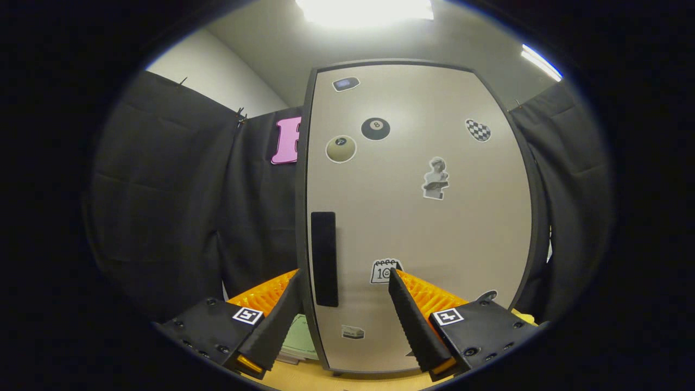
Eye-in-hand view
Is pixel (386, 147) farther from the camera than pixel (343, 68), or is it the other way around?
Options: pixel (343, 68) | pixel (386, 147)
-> pixel (343, 68)
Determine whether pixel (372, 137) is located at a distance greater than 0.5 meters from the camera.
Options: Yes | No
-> No
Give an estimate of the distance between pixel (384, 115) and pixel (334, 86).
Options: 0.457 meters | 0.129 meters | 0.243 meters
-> 0.129 meters
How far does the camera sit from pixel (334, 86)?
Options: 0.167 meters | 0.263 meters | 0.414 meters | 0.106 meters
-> 0.263 meters
